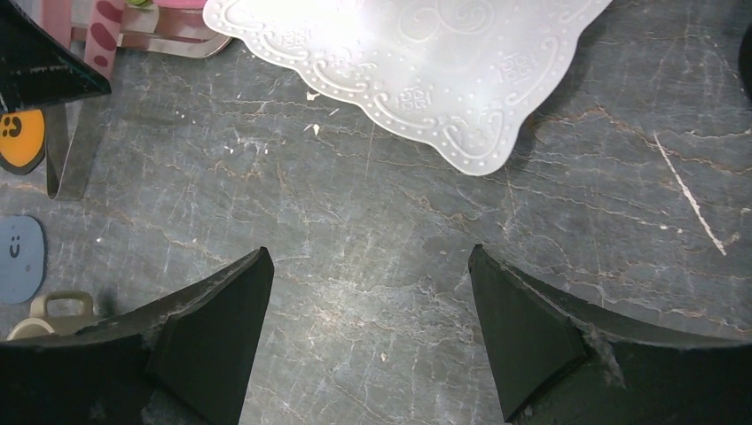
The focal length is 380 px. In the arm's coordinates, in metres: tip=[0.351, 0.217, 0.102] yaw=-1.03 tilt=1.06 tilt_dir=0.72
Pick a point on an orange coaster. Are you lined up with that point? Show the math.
Orange coaster: at (22, 124)
Spot straight below the gripper: (418, 261)
Error right in the image ≈ -0.397 m
Error up in the image ≈ 0.138 m
Image right, in the arm's axes = (cos(yaw), sin(yaw)) = (cos(-1.03), sin(-1.03)) = (0.515, -0.857)
Image up, in the arm's axes = (-sin(yaw), cos(yaw)) = (0.857, 0.515)
Move = error right * image right + error up * image up = -0.397 * (0.515, -0.857) + 0.138 * (0.857, 0.515) = (-0.086, 0.411) m
New position = tip + move = (0.351, 0.217) + (-0.086, 0.411) = (0.265, 0.628) m
Length of the move = sqrt((-0.086)^2 + 0.411^2) = 0.420 m
Lined up (within 0.02 m)? 0.420 >= 0.02, so no
